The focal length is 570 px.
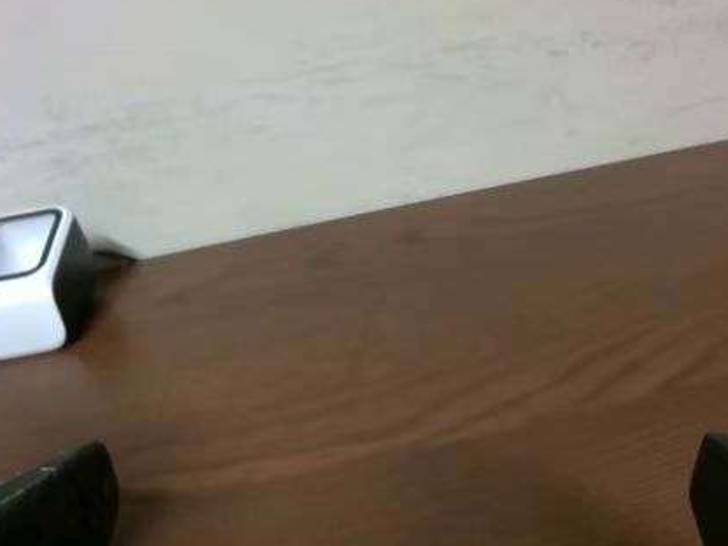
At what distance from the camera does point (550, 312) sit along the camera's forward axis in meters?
0.41

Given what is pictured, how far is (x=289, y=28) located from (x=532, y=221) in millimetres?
287

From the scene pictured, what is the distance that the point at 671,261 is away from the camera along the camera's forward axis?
17.13 inches

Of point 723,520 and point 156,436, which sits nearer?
point 723,520

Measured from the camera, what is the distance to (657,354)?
0.35 meters

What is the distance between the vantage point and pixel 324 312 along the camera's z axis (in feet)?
1.52

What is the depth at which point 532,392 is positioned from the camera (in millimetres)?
338

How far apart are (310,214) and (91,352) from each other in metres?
0.25

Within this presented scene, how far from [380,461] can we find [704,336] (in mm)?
224

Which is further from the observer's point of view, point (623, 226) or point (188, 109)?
point (188, 109)

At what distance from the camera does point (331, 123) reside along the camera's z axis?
22.44 inches

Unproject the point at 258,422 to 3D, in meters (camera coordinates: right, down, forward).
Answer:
(-0.066, 0.095, 0.361)

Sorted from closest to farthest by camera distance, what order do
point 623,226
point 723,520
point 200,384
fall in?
point 723,520, point 200,384, point 623,226

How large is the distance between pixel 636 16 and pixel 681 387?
40.6 cm

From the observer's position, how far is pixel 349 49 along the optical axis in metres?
0.54

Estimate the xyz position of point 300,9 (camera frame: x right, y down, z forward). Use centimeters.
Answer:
(-5.7, -23.8, 52.0)

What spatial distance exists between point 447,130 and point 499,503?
1.331ft

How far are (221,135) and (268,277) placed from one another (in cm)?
15.0

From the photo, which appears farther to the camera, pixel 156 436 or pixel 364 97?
pixel 364 97

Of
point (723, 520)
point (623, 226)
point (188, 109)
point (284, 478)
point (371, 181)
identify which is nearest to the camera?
point (723, 520)

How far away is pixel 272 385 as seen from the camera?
0.39 meters

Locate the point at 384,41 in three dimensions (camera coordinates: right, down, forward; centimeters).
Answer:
(2.0, -21.8, 53.9)

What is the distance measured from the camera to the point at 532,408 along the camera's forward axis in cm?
32.6
